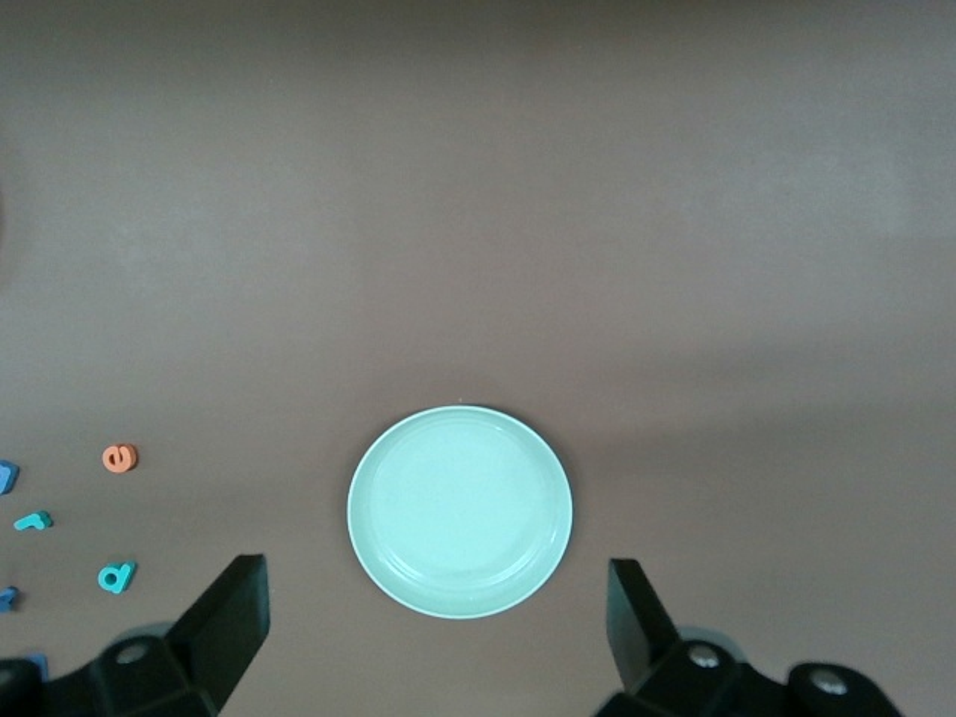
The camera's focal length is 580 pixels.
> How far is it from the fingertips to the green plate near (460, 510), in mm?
375
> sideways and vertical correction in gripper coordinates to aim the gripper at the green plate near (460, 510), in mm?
5 left and 119 down
